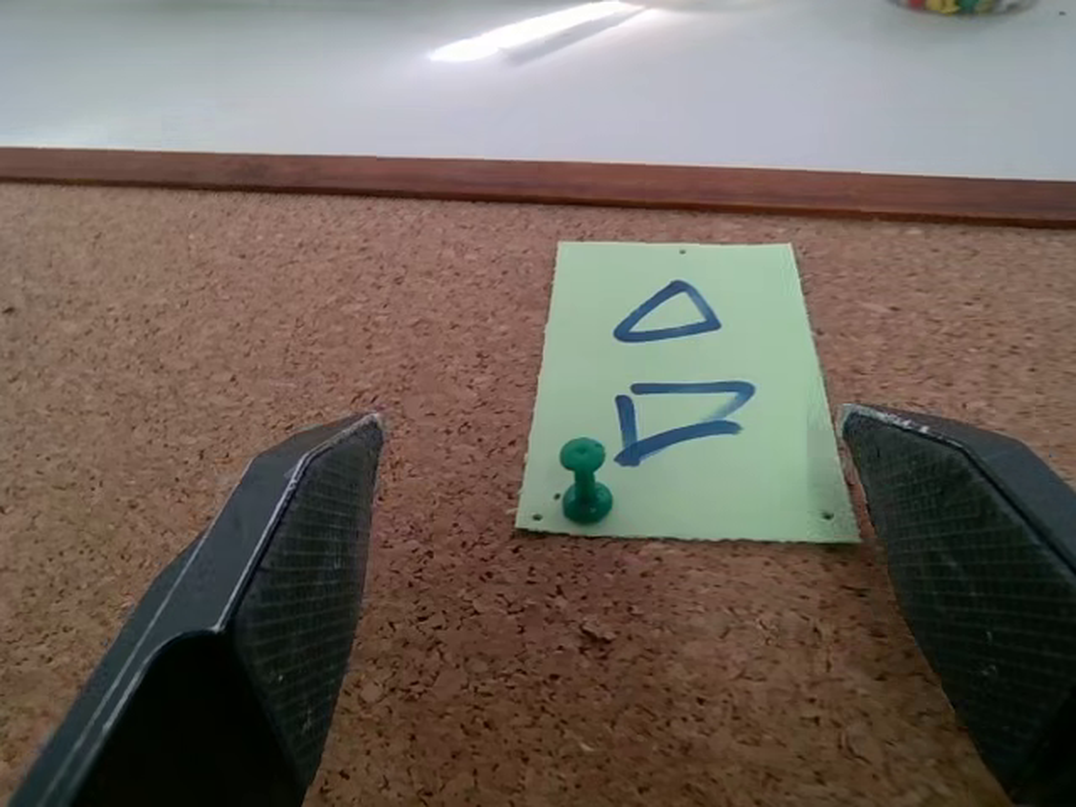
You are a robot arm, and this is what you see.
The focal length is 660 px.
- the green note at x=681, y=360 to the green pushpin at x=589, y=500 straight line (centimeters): 4
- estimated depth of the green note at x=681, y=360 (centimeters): 14
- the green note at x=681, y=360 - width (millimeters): 57
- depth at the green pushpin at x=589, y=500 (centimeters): 11
